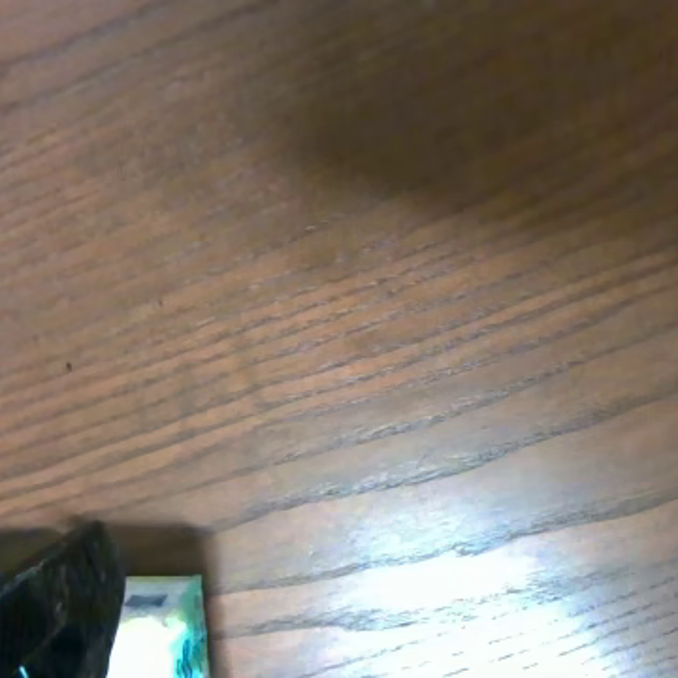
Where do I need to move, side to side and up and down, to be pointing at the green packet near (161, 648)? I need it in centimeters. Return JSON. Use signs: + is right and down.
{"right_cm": -7.3, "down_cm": 8.4}

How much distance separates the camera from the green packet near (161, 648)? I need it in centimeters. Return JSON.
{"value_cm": 17.6}

